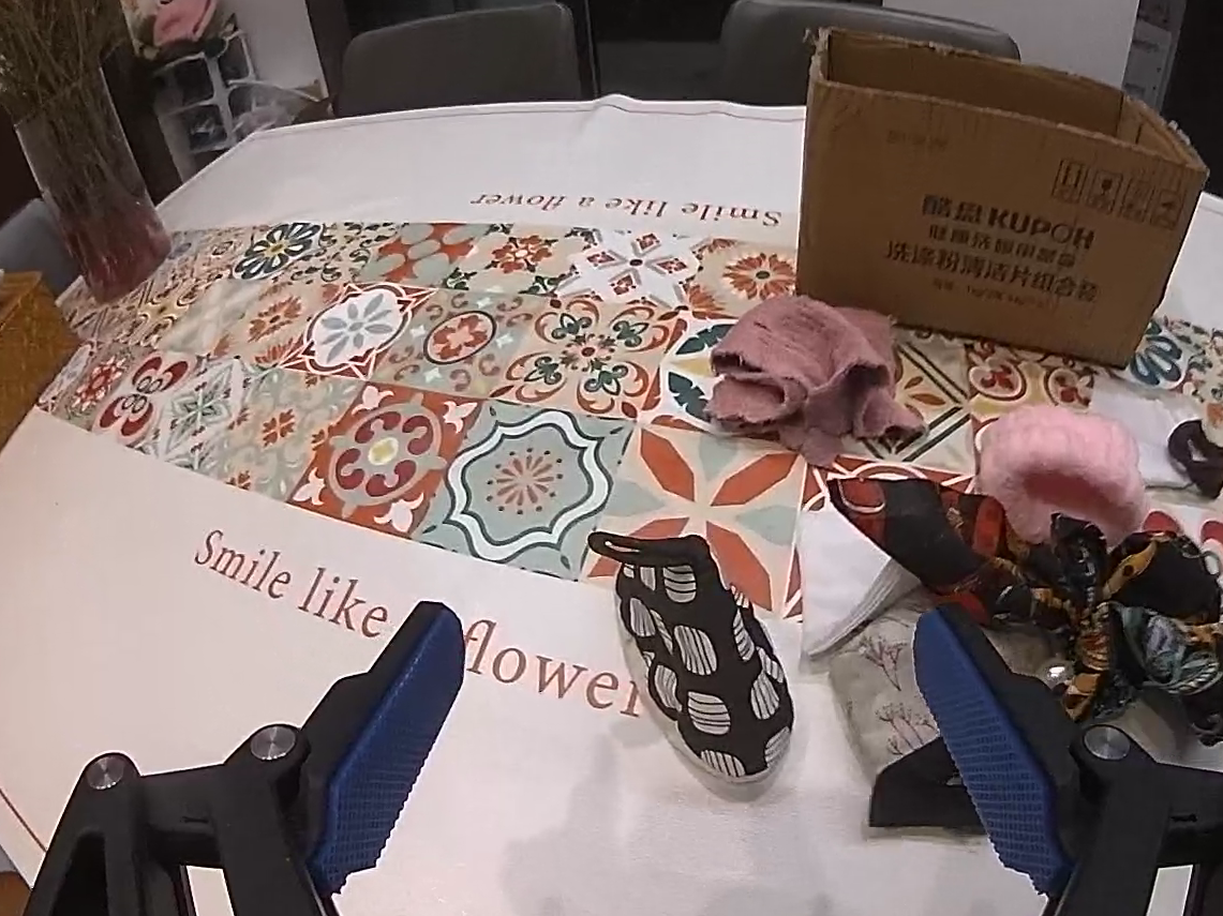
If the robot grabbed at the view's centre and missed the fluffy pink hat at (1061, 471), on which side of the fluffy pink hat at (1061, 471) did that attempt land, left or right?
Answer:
Left
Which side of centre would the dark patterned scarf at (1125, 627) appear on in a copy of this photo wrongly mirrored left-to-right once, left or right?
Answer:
Left
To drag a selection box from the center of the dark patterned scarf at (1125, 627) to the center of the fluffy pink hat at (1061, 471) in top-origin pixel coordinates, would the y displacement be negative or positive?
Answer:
Negative
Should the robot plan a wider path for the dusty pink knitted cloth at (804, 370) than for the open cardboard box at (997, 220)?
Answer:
No
